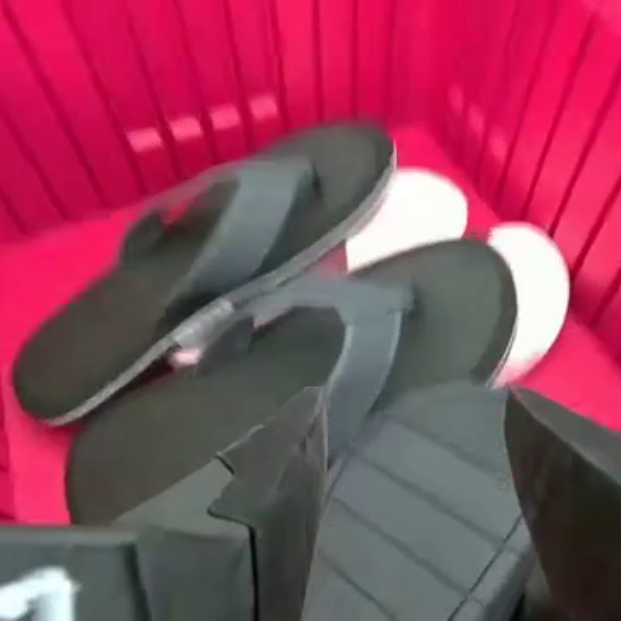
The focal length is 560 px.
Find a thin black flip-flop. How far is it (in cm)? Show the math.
Position in the image: (283, 204)
Endpoints: (14, 380), (381, 131)
Size in pixels = √((381 − 14)² + (380 − 131)²) = 443 px
Actual size ≈ 28.1 cm
Distance = focal length × actual size / size in pixels = 560 × 28.1 / 443 = 35.5 cm
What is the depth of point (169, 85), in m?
0.396
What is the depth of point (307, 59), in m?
0.428
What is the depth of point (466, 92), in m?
0.437
